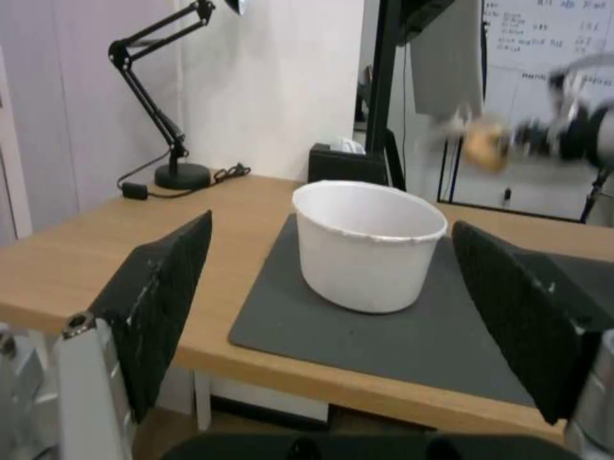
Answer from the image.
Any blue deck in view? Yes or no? no
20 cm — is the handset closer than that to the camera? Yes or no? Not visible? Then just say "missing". missing
How far do you reckon the white bowl seen at 368,245 is from point 158,163? No need to be exact. Not visible? Then just say "missing". 84 cm
Camera distance of point 29,301? No need to be exact. 39 cm
What's the camera depth reading for point 243,85? No need to be exact. 92 cm
